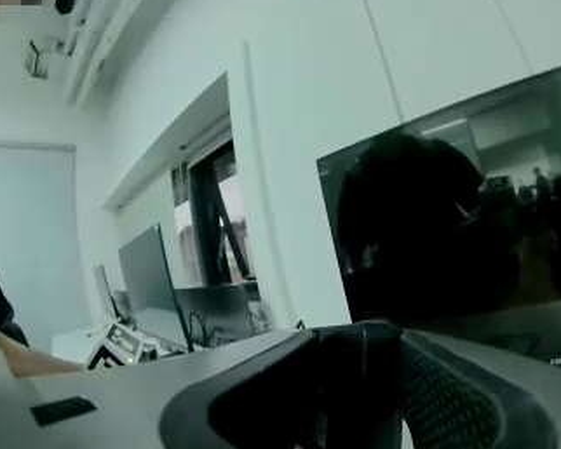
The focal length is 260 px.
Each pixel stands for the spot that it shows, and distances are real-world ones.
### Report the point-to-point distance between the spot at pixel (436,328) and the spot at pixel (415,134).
27.4 cm.

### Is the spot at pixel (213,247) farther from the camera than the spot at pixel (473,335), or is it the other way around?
The spot at pixel (213,247).

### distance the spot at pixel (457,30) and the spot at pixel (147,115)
177.6 cm.

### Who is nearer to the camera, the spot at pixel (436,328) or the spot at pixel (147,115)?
The spot at pixel (436,328).

